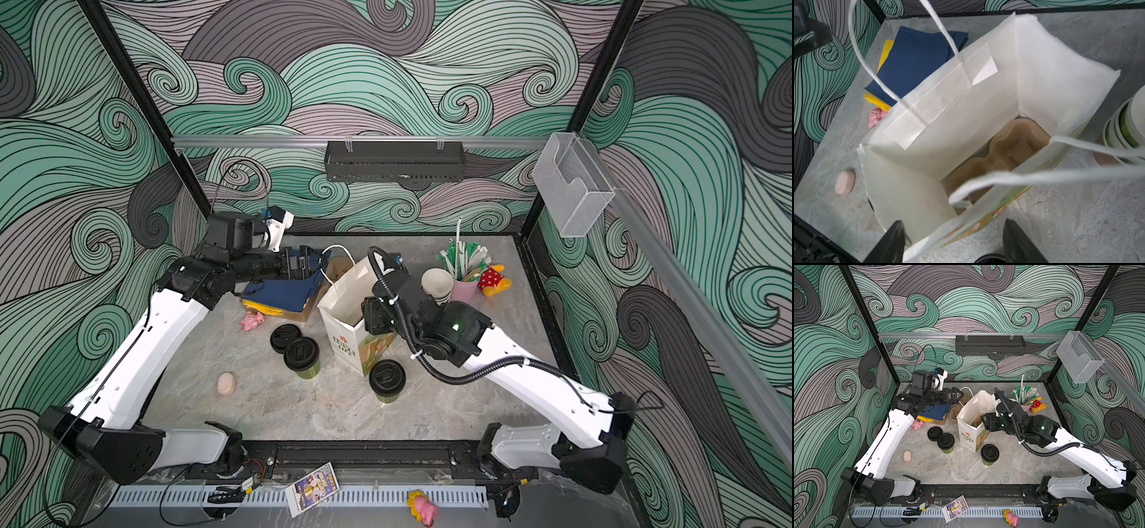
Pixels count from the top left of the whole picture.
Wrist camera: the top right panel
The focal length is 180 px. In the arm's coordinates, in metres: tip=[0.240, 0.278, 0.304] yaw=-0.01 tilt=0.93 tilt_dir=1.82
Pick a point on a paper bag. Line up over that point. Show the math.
Paper bag: at (1049, 82)
Spot straight below the gripper: (999, 218)
Offset right in the picture ~ 0.088 m
Offset up in the picture ~ 0.136 m
Picture right, in the arm's axes = (cos(yaw), sin(yaw)) = (cos(-0.01), sin(-0.01)) = (1.000, -0.010)
Picture up, in the arm's axes = (-sin(yaw), cos(yaw)) = (0.010, 1.000)
Move = offset right * picture right + offset up * picture up = 0.088 * (1.000, -0.010) + 0.136 * (0.010, 1.000) = (0.089, 0.135) m
New position = tip + move = (0.240, 0.278) + (0.089, 0.135) = (0.329, 0.413) m
Distance to move = sqrt(0.089**2 + 0.135**2) = 0.162 m
Lined up before the move (within 0.02 m)? 0.162 >= 0.02, so no
